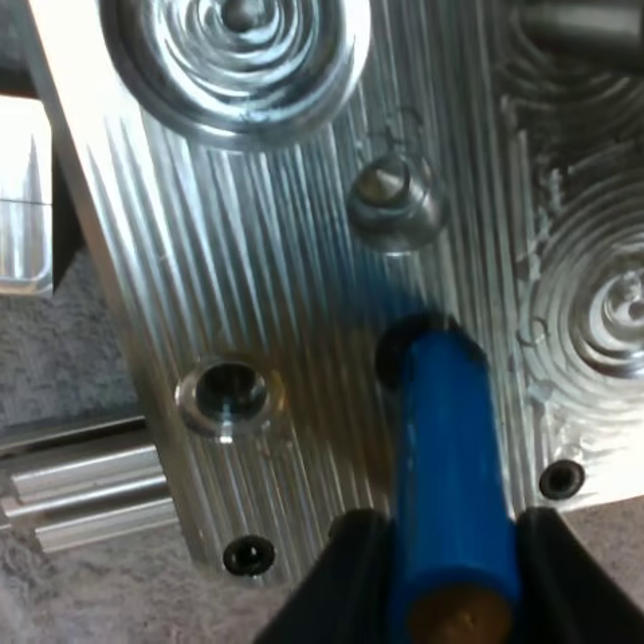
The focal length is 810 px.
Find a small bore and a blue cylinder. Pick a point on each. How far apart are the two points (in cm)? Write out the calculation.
Small bore: pixel (251, 556), depth ≈ 16.7 cm
Blue cylinder: pixel (454, 523), depth ≈ 10.6 cm
Difference in the image plane ≈ 4.3 cm
Depth difference = 16.7 - 10.6 = 6.1 cm
Straight-line distance = √(difference in the image plane² + depth difference²) = √(4.3² + 6.1²) = 7.5 cm
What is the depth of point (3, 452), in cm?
20.1
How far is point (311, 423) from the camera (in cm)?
15.6
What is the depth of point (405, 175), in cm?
13.9
